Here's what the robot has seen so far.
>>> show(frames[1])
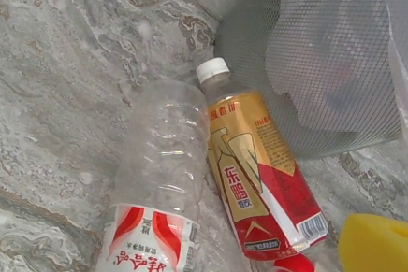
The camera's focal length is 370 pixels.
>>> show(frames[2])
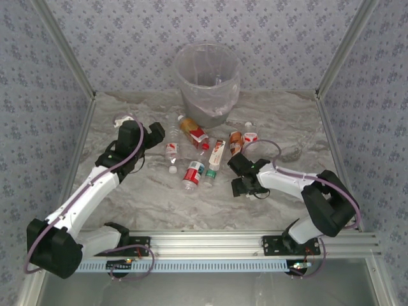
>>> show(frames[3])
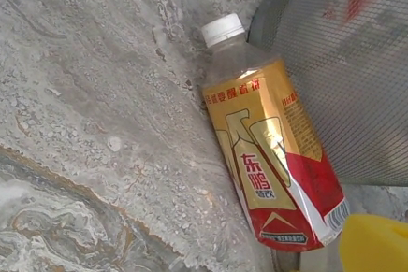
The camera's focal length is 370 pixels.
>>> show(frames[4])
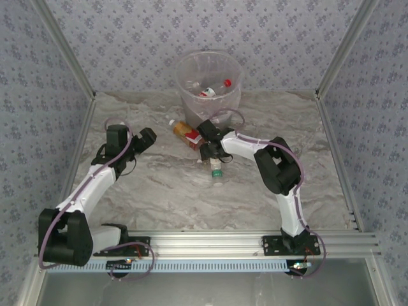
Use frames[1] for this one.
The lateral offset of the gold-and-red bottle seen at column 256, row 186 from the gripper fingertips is 8.3 cm to the right.
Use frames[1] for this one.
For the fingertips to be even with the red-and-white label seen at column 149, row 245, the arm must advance 10.3 cm.
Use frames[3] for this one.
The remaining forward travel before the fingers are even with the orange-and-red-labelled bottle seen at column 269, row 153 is 14.9 cm.
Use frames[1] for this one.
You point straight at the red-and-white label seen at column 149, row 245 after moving 0.4 cm to the left and 11.7 cm down.
